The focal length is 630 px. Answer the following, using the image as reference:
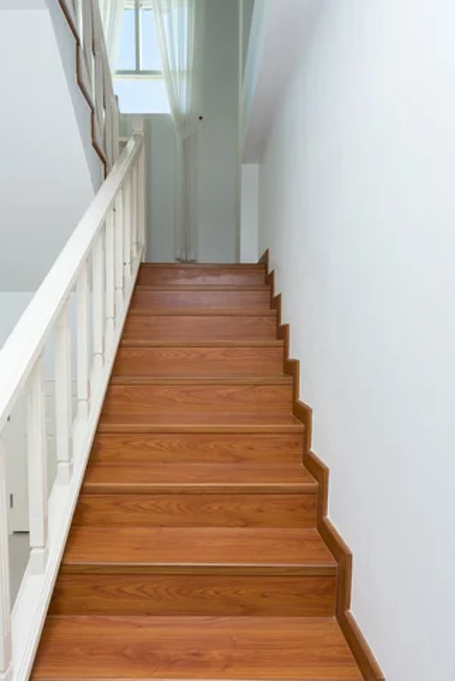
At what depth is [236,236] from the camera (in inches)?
223

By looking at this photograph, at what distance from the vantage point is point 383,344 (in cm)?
155

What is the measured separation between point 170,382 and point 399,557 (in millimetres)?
1691

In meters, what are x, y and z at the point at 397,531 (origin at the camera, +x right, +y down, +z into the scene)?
(0.39, 0.43, 1.42)

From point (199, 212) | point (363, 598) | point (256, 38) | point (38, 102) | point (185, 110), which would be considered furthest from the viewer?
point (199, 212)

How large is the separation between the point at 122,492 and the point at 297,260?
53.2 inches

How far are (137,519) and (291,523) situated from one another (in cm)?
56

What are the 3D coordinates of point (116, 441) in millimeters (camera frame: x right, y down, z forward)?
(-458, 417, 2572)

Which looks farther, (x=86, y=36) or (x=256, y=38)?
(x=256, y=38)

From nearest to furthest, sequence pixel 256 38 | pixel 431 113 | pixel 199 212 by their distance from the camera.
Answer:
pixel 431 113
pixel 256 38
pixel 199 212

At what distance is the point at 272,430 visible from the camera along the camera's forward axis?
2604 mm

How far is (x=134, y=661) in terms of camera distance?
1671mm

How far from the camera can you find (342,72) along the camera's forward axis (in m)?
2.04

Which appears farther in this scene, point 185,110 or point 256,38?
point 185,110

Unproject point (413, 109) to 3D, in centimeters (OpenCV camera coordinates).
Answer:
(39, -49, 137)

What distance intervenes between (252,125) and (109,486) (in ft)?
9.15

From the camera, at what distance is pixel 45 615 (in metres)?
1.83

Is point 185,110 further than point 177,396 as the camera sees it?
Yes

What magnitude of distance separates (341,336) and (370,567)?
28.1 inches

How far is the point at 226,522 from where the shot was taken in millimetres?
2268

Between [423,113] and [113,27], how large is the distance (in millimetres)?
3384

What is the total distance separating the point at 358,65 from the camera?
1839 millimetres

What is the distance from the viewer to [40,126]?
2791mm
